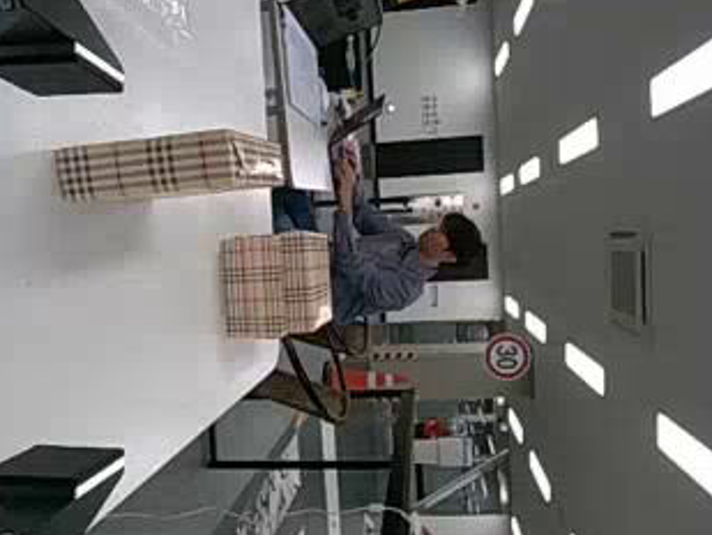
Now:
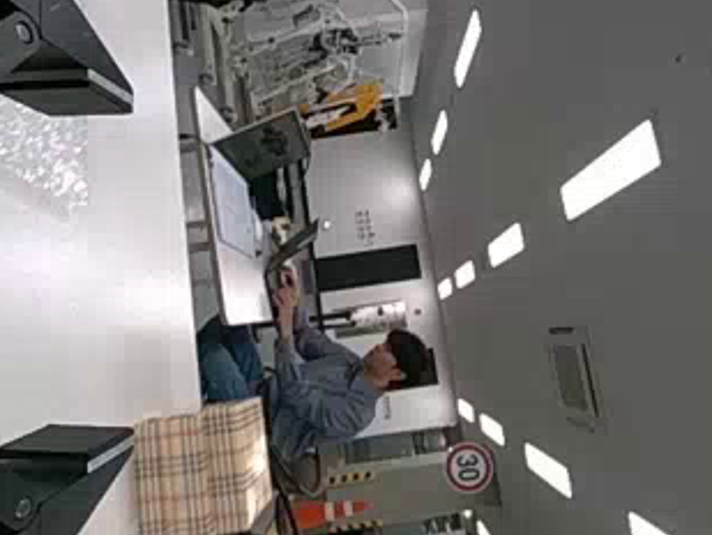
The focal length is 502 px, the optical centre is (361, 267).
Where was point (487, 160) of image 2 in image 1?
[572, 45]
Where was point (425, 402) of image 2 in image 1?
[472, 295]
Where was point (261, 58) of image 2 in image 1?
out of view
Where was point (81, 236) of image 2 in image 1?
[182, 66]
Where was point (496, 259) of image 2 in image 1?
[565, 156]
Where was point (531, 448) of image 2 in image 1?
[571, 347]
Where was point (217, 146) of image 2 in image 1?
[290, 5]
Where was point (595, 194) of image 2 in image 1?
[689, 89]
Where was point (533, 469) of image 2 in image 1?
[570, 366]
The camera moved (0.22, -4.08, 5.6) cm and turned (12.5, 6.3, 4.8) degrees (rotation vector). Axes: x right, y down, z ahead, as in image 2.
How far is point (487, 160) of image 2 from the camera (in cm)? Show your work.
In image 1: (572, 45)
Lens distortion: small
Corrected for the turn = (572, 45) rotated by (-12.5, -6.3, -4.8) degrees = (485, 159)
Parallax in x = 485 - 487 = -2 px, too small to triangulate
Depth ≈ 540.4 cm
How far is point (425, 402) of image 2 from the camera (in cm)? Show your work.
In image 1: (472, 295)
Lens distortion: small
Corrected for the turn = (472, 295) rotated by (-12.5, -6.3, -4.8) degrees = (425, 399)
Parallax in y = 399 - 402 = -3 px, too small to triangulate
Depth ≈ 762.5 cm
